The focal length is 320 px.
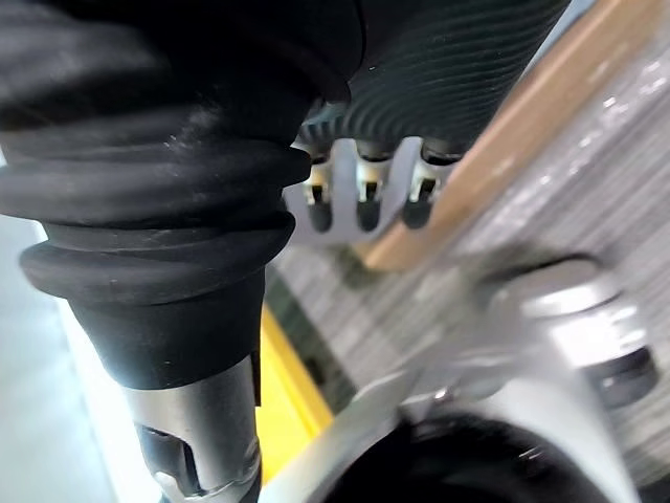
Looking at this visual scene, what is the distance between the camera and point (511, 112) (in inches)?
16.40

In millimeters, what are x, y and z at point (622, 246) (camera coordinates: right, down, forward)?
(419, -27, 446)

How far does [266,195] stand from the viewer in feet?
0.197

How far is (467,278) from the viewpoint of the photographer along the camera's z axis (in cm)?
56.1

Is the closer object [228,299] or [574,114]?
[228,299]

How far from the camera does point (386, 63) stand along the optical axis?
0.066 m

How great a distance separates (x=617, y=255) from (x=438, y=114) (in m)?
0.527

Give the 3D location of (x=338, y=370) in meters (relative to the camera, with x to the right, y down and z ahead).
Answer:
(0.028, 0.242, 0.731)

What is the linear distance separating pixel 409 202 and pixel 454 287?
46.0cm

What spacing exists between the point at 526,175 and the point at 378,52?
0.546 m

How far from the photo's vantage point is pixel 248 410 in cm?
8.7

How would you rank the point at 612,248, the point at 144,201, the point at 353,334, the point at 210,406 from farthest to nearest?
the point at 353,334 → the point at 612,248 → the point at 210,406 → the point at 144,201

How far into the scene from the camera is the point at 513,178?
0.512 metres

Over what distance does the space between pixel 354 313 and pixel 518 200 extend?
1.232ft

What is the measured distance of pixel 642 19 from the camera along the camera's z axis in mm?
380

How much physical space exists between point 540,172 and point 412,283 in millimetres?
274

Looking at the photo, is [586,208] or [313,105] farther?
[586,208]

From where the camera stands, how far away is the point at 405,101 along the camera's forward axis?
0.265ft

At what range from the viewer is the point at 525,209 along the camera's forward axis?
1.664 feet

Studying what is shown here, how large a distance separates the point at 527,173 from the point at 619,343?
0.270m

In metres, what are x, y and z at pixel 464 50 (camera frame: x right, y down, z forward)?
(0.028, -0.044, 0.065)

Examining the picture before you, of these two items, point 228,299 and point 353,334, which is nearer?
point 228,299

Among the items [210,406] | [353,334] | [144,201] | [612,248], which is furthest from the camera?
[353,334]
